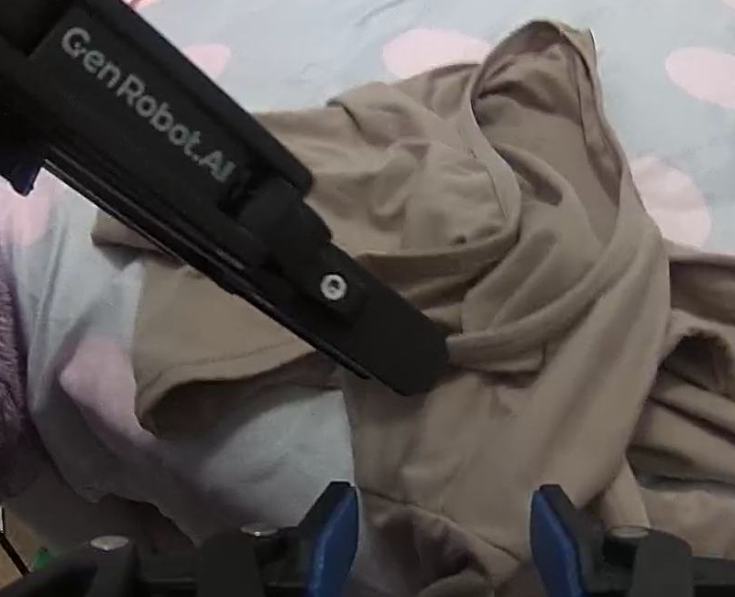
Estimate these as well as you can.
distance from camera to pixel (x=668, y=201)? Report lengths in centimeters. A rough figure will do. 31 centimeters
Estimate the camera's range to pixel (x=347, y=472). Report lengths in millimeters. 251 millimeters
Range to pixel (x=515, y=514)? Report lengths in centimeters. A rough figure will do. 19 centimeters
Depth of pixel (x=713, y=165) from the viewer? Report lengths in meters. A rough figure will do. 0.33 meters
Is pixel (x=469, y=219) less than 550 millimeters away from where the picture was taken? yes
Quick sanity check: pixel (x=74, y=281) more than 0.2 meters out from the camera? yes
